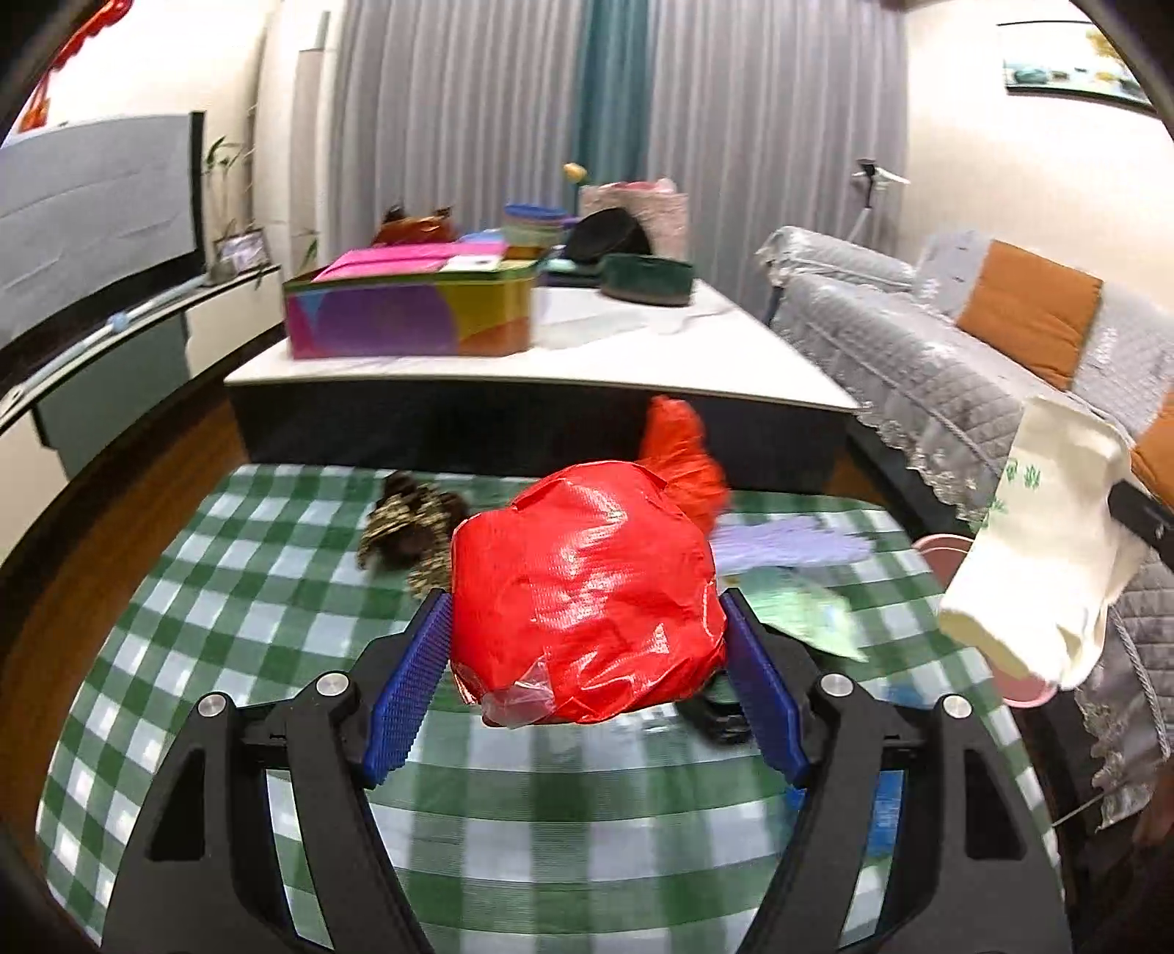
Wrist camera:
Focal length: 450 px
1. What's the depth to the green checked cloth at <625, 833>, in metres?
Looks like 0.165 metres.
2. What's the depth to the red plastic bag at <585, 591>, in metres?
Looks like 0.103 metres.
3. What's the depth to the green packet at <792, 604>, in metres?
Looks like 0.252 metres.
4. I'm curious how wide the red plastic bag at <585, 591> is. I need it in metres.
Around 0.069 metres, I'd say.
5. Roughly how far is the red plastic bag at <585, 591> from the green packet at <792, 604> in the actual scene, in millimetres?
Best guess: 203 millimetres.
